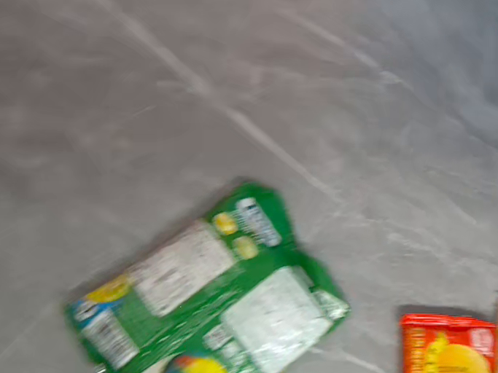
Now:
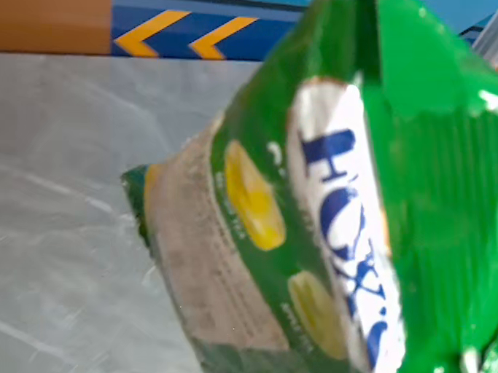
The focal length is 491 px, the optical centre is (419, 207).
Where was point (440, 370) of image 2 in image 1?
moved
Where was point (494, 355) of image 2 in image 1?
moved
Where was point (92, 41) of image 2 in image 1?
out of view
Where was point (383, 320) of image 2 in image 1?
moved
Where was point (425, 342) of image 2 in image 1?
moved
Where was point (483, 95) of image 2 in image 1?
moved
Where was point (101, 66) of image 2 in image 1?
out of view
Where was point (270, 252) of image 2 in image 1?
moved
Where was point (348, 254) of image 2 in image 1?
moved
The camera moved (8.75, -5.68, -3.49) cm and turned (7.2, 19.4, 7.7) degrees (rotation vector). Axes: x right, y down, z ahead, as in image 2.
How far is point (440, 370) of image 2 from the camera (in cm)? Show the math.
In image 1: it moved, so can't triangulate
Estimated depth ≈ 7.1 cm
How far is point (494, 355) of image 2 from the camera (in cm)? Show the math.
In image 1: it moved, so can't triangulate
Estimated depth ≈ 7.4 cm
